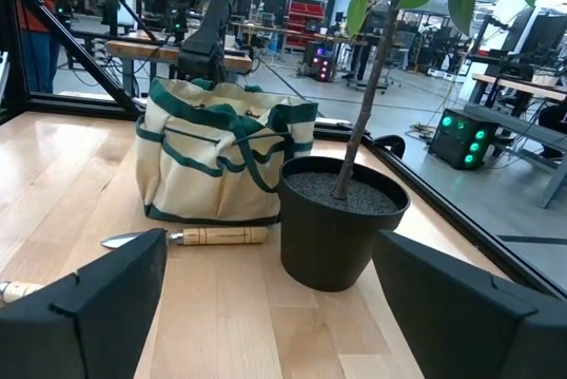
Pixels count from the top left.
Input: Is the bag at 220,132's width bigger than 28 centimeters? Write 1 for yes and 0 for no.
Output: 0
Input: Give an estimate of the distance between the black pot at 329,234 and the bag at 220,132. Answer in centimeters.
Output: 14.0 centimeters
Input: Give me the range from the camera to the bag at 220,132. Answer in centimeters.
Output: 33.4 centimeters
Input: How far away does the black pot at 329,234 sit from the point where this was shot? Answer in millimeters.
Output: 286 millimeters
